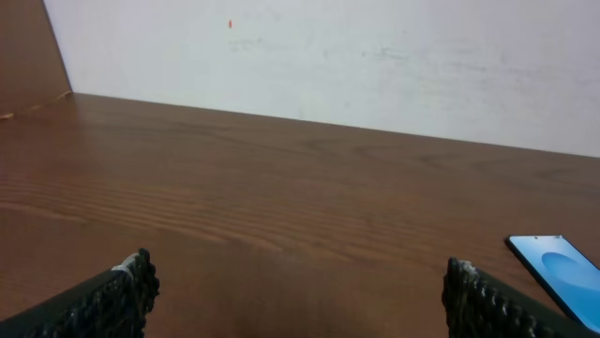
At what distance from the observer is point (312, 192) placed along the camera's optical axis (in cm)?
41.6

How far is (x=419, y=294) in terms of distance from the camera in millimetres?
290

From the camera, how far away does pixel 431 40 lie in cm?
52.3

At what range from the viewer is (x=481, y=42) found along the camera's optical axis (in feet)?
1.692

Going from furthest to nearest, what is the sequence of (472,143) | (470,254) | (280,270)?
1. (472,143)
2. (470,254)
3. (280,270)

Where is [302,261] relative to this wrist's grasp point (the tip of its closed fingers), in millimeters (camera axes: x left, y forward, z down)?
(-1, 218, 61)

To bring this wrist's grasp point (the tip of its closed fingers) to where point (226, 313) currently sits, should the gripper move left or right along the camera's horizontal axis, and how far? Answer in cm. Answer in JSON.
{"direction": "left", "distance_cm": 6.4}

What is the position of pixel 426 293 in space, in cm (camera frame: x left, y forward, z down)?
(-11.9, 29.2, 12.0)

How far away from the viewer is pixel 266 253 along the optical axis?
0.318 meters

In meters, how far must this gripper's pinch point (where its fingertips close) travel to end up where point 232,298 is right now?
0.203

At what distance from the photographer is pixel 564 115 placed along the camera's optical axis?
563 millimetres

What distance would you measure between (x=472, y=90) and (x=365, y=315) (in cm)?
47.6

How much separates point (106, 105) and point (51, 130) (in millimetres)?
125

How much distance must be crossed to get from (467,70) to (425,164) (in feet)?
0.631

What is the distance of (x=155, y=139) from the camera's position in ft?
1.658

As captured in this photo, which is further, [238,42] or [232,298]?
[238,42]

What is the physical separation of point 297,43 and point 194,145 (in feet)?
0.840

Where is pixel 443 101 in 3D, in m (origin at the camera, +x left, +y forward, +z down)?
(-0.267, 0.574, -0.127)

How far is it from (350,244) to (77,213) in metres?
0.310

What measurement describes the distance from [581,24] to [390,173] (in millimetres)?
394

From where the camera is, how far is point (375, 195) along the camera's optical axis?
0.422m

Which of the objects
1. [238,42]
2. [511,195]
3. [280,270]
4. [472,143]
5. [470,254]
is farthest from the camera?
[472,143]

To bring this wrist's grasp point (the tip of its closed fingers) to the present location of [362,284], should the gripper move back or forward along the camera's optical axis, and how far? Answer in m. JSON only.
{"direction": "forward", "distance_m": 0.200}

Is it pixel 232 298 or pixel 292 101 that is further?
pixel 292 101

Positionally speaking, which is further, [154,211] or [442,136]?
[442,136]

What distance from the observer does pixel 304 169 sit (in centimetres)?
46.4

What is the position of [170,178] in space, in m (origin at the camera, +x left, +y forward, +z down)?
(0.181, 0.415, 0.013)
